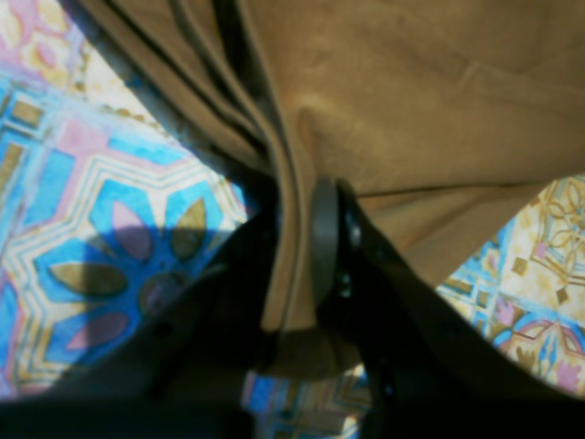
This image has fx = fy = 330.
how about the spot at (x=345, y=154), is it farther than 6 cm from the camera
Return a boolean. True
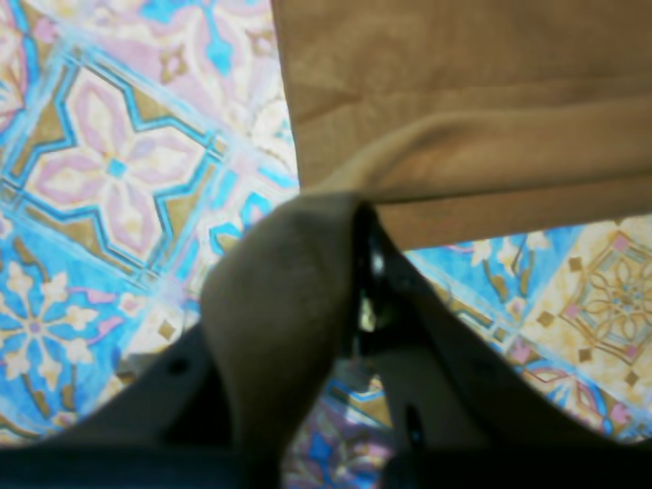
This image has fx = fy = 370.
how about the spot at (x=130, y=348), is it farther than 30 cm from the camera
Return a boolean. False
